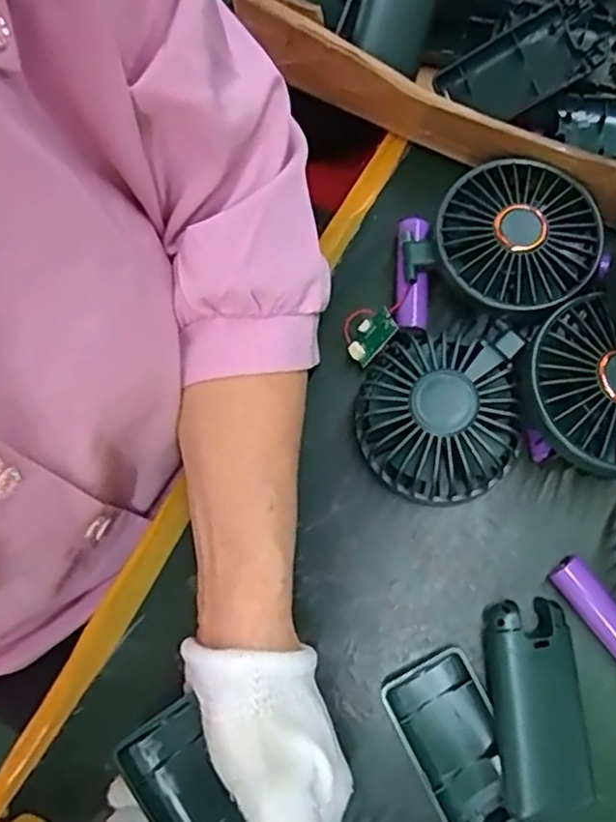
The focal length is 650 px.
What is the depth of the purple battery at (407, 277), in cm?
36.8
